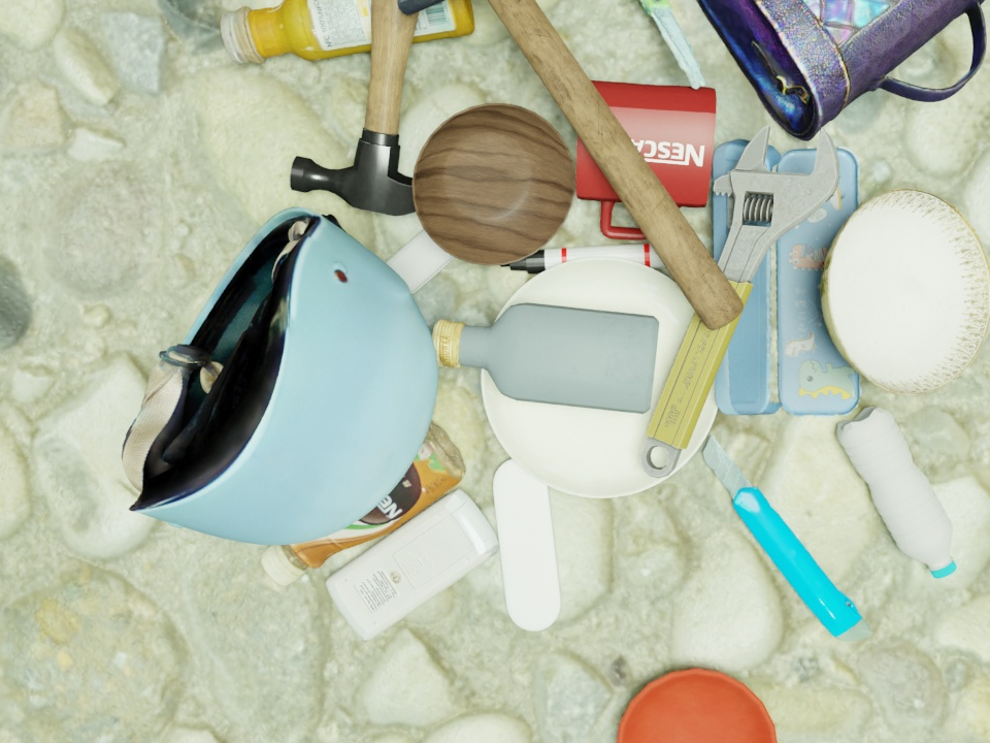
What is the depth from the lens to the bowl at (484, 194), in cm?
69.5
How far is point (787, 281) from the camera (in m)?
0.706
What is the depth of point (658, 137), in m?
0.669
